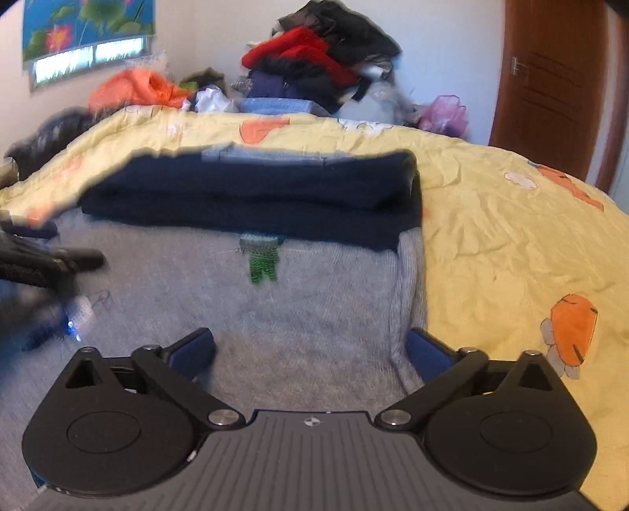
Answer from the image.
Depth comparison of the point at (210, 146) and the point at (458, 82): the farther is the point at (458, 82).
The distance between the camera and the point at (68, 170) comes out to 0.41 m.
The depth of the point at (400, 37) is 1.57 m.
